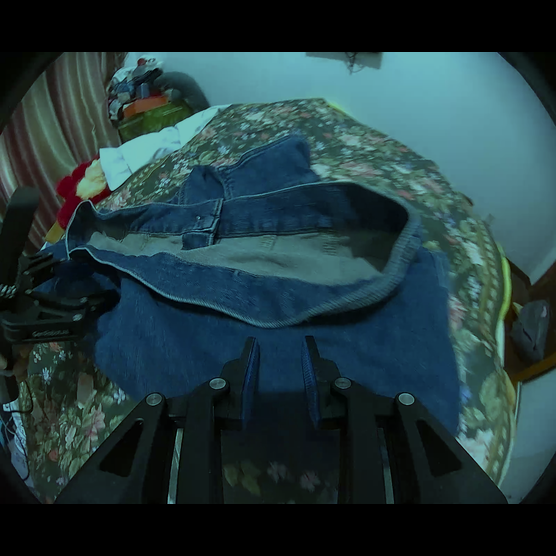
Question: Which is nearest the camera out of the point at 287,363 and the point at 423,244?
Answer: Pretty sure it's the point at 287,363.

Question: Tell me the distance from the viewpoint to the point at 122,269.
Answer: I'd say 14.2 cm.

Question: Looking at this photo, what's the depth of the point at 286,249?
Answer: The point at 286,249 sits about 18.2 cm away.

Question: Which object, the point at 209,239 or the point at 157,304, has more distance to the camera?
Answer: The point at 209,239, by depth.

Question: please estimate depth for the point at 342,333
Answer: Somewhere near 12.9 cm.

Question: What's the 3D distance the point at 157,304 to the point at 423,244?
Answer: Around 25.9 cm, point to point.

